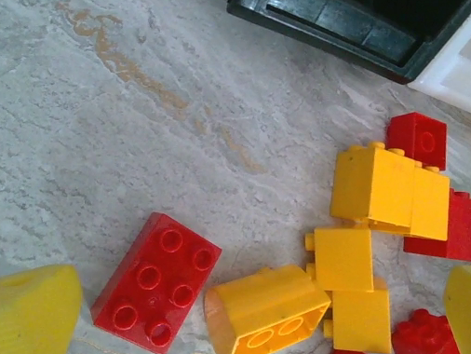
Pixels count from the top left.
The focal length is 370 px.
Question: Next, the distance between the red brick located at (157, 281) and the tipped orange brick located at (266, 314). Report lengths in centimeters.
Answer: 4.7 cm

Question: Can the hand, opened 2 cm, get around the red brick located at (157, 281)?
Answer: no

Question: Depth of the red brick located at (157, 281) from the viewer in centimeters?
Answer: 14.2 cm

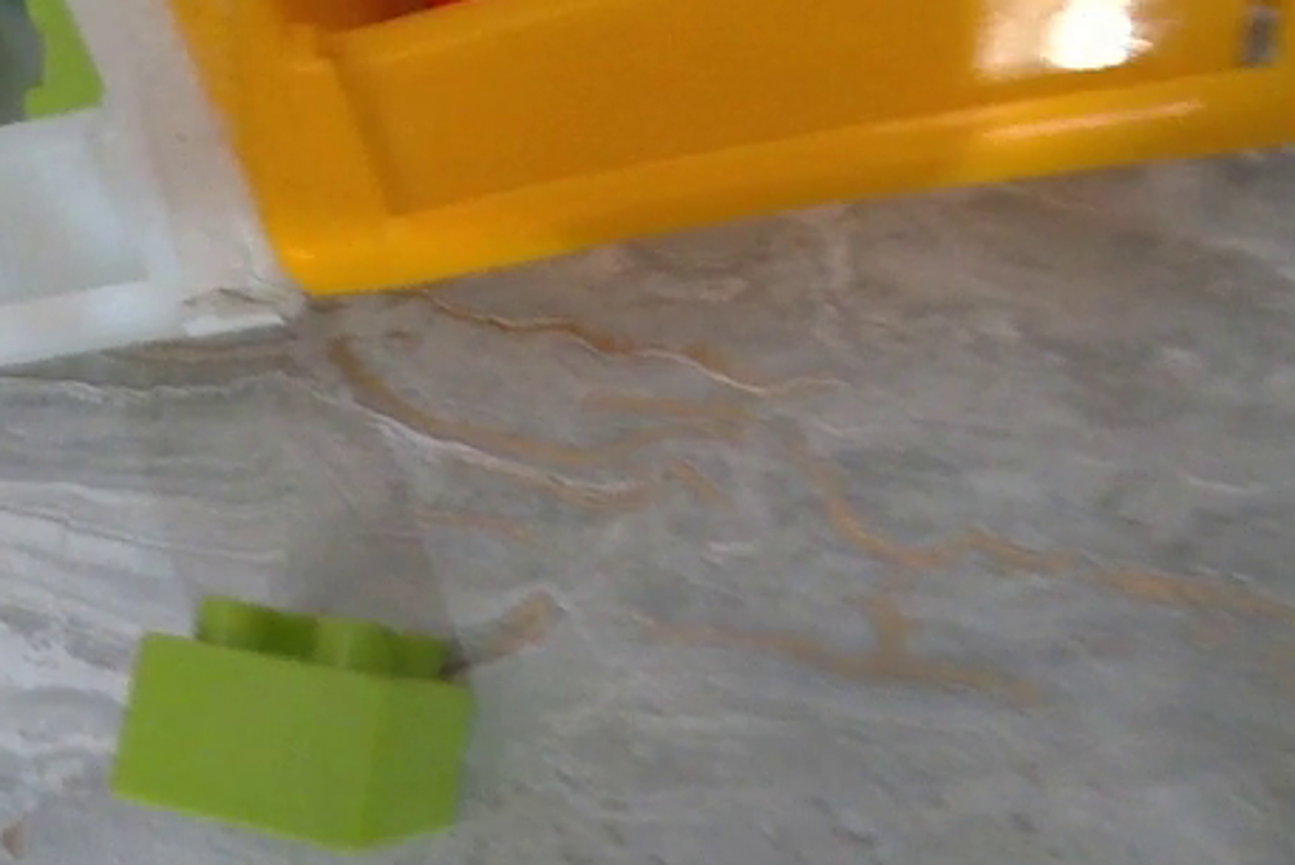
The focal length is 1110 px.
Question: Next, the distance between the orange bin located at (769, 41) and the green lego located at (296, 727). Report lengths in centimeters.
Answer: 8.6 cm

Question: Can the hand, opened 4 cm, get around the green lego?
Answer: yes

Question: Depth of the orange bin from the viewer in centimeters?
Answer: 10.8 cm

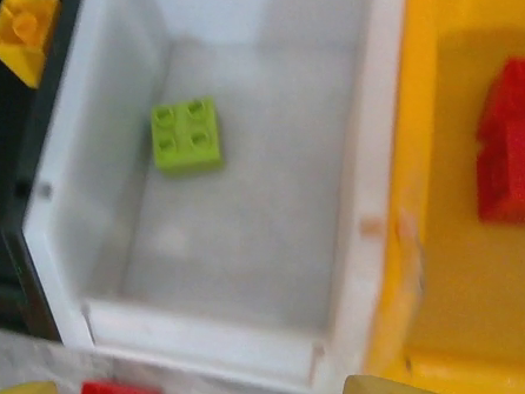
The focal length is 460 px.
Question: Can the hand, opened 8 cm, get around the green brick?
Answer: yes

Question: Depth of the green brick from the viewer in centimeters?
Answer: 22.0 cm

